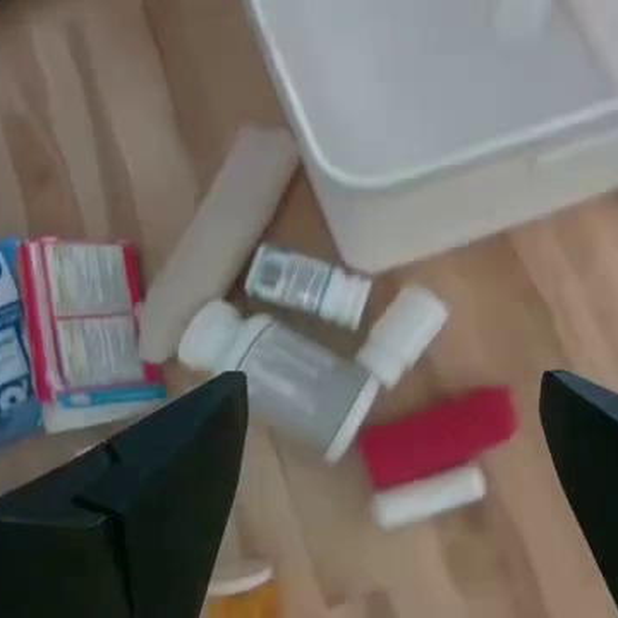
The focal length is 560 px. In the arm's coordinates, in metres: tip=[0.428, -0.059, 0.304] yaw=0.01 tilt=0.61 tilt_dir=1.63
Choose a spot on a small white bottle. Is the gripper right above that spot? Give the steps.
Small white bottle: at (296, 282)
Going straight down, the gripper lands at: (384, 436)
Offset right in the picture ≈ -0.060 m
Offset up in the picture ≈ 0.103 m
Picture right, in the arm's axes = (cos(yaw), sin(yaw)) = (cos(0.01), sin(0.01)) = (1.000, 0.010)
Picture up, in the arm's axes = (-sin(yaw), cos(yaw)) = (-0.010, 1.000)
Move = offset right * picture right + offset up * picture up = -0.060 * (1.000, 0.010) + 0.103 * (-0.010, 1.000) = (-0.061, 0.102) m
Target = tip + move = (0.428, -0.059) + (-0.061, 0.102) = (0.367, 0.043) m
Distance to move = sqrt((-0.061)^2 + 0.102^2) = 0.119 m
Lined up (within 0.02 m)? 0.119 >= 0.02, so no
